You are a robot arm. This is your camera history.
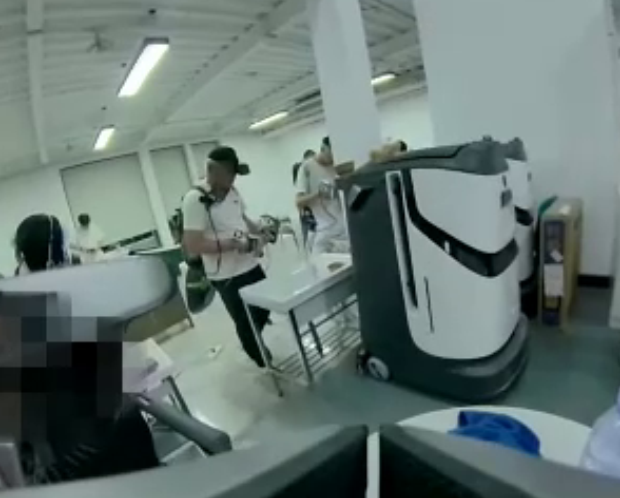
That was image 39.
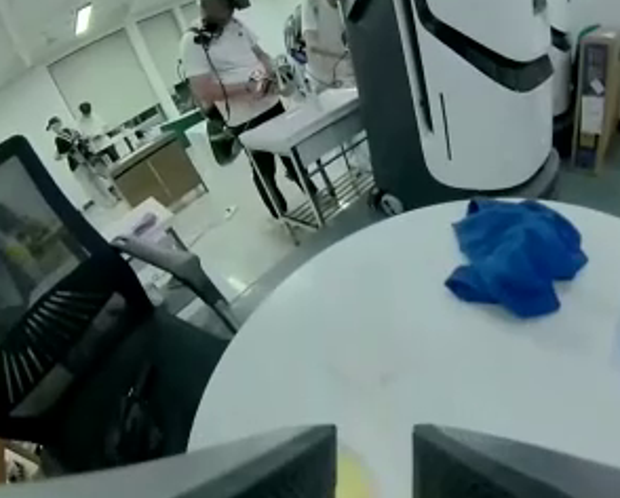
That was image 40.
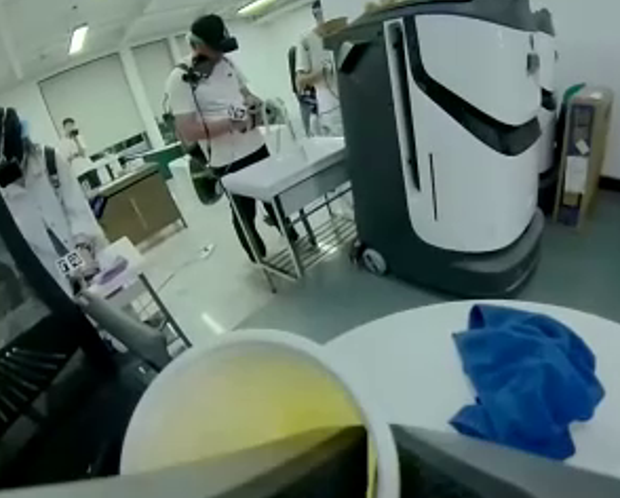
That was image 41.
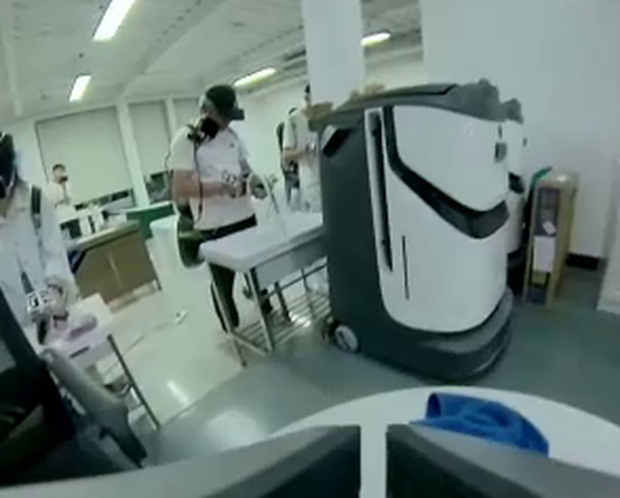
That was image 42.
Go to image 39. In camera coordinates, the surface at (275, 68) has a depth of 12.9 feet.
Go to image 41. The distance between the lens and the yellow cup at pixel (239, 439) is 0.4 feet.
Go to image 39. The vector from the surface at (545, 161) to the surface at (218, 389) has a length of 9.0 feet.
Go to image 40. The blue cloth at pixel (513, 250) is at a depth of 0.7 feet.
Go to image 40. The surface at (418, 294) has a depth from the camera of 0.9 feet.
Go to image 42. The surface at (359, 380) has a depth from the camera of 4.0 feet.
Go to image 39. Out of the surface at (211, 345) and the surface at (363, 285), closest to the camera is the surface at (363, 285).
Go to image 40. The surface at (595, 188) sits 3.6 feet from the camera.
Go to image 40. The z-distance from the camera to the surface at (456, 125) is 3.0 feet.
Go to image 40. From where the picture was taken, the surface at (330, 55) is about 6.8 feet away.
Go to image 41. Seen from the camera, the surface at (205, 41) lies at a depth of 4.7 feet.
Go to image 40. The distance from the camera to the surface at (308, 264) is 1.2 feet.
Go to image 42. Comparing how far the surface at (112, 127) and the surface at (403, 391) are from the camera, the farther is the surface at (112, 127).
